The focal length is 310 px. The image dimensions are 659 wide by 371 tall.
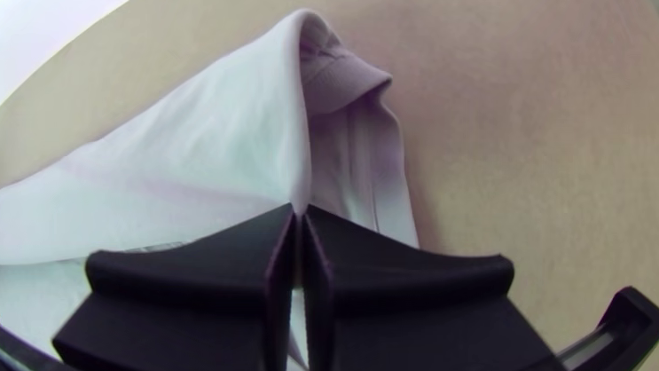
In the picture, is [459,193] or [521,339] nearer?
[521,339]

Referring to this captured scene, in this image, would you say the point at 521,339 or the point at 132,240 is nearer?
the point at 521,339

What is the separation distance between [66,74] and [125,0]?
110 millimetres

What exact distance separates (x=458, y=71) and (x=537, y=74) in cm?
5.2

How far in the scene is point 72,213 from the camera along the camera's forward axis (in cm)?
17.4

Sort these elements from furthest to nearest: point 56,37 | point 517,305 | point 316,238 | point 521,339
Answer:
point 56,37, point 517,305, point 316,238, point 521,339

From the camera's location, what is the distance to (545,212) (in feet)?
0.424

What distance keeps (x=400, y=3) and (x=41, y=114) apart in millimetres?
390

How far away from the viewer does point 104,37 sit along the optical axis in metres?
0.219

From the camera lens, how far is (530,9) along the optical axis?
14.2cm

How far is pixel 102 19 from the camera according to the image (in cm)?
22.9

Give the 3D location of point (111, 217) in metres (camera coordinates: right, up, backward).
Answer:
(-0.140, -0.027, -0.162)

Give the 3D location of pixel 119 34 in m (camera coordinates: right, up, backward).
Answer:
(-0.201, 0.138, -0.213)

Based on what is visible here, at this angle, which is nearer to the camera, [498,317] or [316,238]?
[498,317]

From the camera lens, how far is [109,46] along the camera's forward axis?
21.3cm

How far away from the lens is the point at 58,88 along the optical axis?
227 millimetres

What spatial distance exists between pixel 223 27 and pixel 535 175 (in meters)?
0.218

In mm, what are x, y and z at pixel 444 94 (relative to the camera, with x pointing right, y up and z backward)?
(62, 46, -148)

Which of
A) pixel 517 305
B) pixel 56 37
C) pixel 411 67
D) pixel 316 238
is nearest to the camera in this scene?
pixel 316 238

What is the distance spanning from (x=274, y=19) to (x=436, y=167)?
5.42 inches

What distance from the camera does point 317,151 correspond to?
0.141 meters

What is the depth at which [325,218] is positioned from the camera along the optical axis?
0.285 ft

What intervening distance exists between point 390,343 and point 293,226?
0.184 ft
